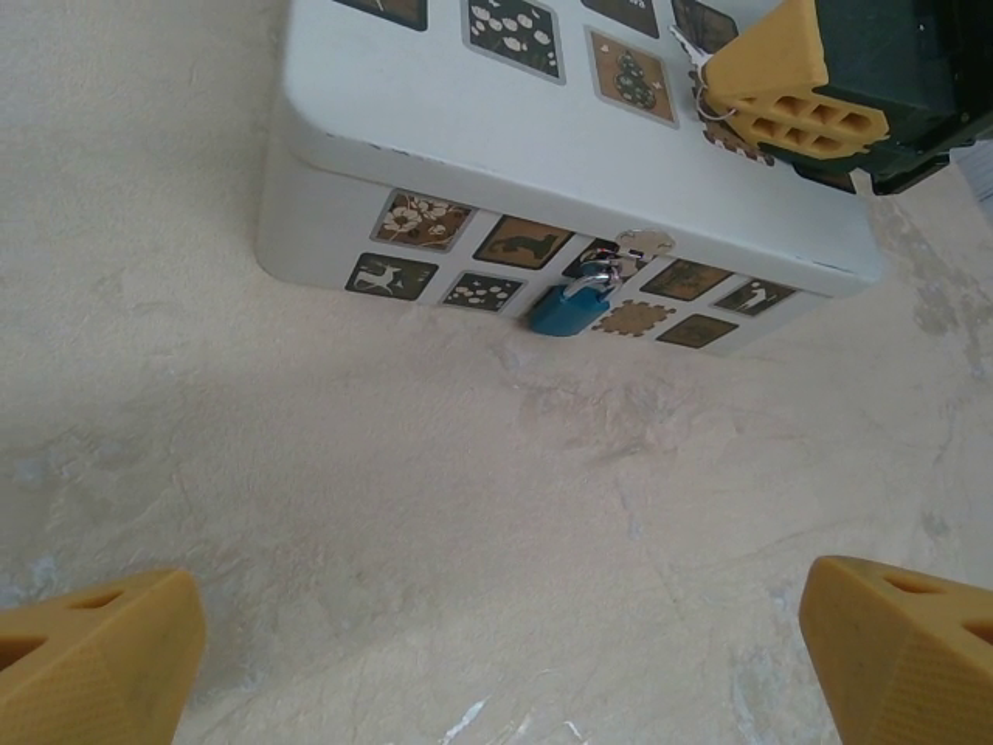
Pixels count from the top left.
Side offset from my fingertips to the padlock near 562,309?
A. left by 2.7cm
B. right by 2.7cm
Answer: B
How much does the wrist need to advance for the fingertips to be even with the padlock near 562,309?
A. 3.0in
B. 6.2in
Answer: B
